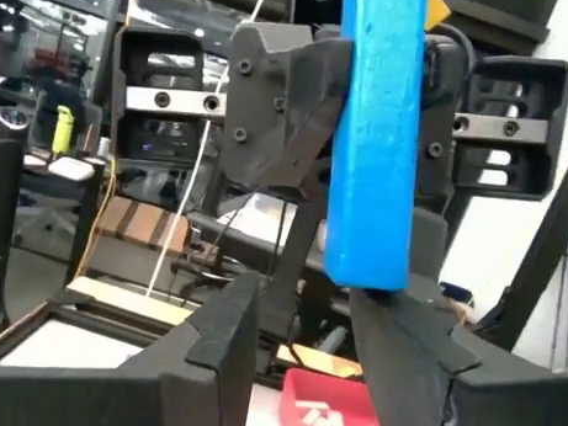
spatial distance the spot at 324,79 to the spot at 482,15 (metres): 3.96
the spot at 324,79 or the spot at 566,365 in front: spot at 324,79
the spot at 267,385 camera distance (metres): 0.68
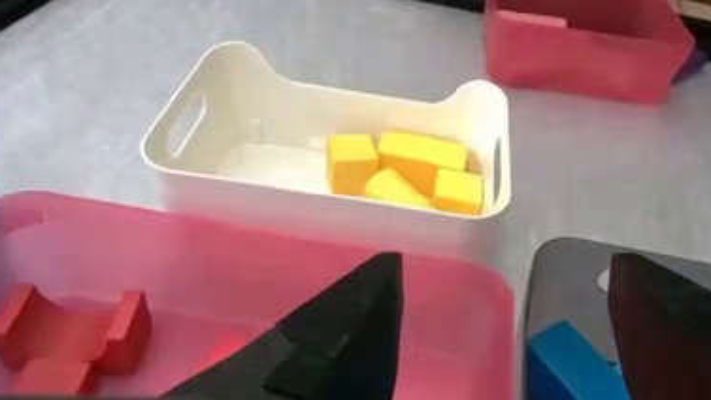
spatial distance the spot at 232,59 to the spot at 504,121 (metres): 0.18
the spot at 555,338 or the spot at 395,304 in front: spot at 395,304
the spot at 504,121 camera distance (metres): 0.37
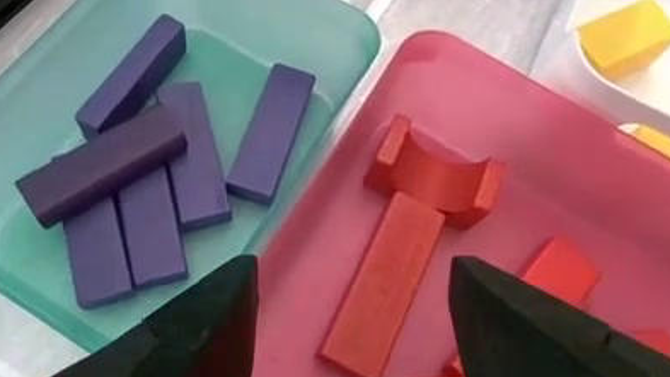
spatial distance the spot at 14,5 to the spot at 179,198 (metres): 0.16
the spot at 614,183 camera distance (metres): 0.28
